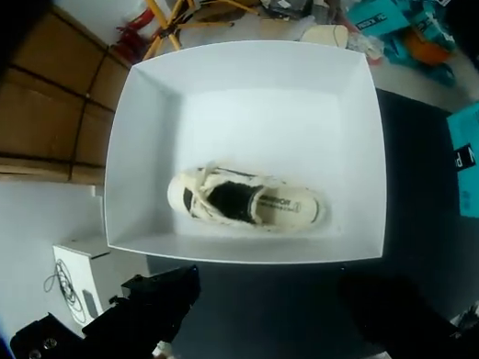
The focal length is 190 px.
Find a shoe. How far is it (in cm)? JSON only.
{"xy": [226, 196], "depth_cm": 27.4}
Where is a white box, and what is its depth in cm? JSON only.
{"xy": [283, 109], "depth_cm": 34.3}
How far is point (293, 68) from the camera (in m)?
0.272
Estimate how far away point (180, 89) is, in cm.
32.5
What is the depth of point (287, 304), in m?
0.345
